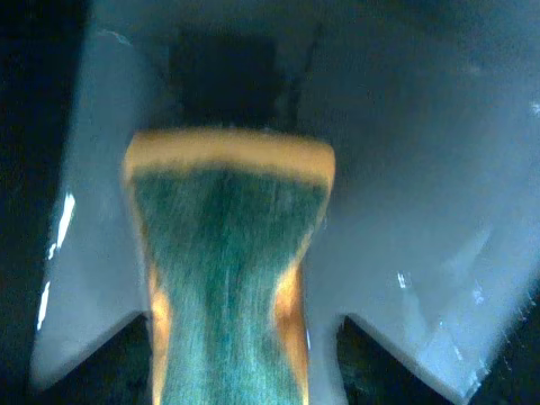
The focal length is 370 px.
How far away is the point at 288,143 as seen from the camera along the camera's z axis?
0.100 metres

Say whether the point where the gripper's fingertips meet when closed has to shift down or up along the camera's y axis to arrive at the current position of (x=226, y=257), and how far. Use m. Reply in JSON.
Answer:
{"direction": "up", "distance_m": 0.021}

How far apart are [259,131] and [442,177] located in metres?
0.062

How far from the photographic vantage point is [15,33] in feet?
0.298

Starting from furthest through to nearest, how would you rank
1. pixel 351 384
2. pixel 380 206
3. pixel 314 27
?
pixel 380 206 > pixel 314 27 > pixel 351 384

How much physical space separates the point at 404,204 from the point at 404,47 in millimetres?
48

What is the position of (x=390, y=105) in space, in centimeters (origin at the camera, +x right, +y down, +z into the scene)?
(3.6, -2.9, 11.2)

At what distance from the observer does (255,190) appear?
0.281 ft

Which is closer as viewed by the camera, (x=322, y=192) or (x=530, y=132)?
(x=322, y=192)

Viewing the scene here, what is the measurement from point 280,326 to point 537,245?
0.100 meters

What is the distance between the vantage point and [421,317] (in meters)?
0.141

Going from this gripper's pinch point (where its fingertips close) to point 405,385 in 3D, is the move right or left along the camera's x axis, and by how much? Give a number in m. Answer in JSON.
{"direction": "right", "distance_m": 0.030}

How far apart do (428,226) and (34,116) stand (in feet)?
0.419

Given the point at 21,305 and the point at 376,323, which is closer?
the point at 21,305

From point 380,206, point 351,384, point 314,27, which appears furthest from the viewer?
point 380,206

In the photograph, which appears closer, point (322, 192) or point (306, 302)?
point (322, 192)

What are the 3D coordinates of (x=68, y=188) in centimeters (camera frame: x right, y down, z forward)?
(-6.1, -0.4, 10.7)

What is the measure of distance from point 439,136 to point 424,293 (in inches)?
2.26

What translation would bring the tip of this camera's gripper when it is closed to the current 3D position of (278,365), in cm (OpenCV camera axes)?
(1.0, 1.3, 1.0)

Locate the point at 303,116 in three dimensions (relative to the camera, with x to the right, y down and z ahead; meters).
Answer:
(0.010, -0.025, 0.109)

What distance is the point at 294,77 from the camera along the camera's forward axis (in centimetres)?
10.5

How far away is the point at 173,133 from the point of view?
0.106 metres

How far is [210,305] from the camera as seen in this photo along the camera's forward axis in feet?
0.307

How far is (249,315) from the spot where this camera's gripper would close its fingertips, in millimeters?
5

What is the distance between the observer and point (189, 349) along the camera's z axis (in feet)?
0.323

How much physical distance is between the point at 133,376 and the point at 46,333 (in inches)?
2.77

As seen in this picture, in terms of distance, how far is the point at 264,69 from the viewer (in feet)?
0.339
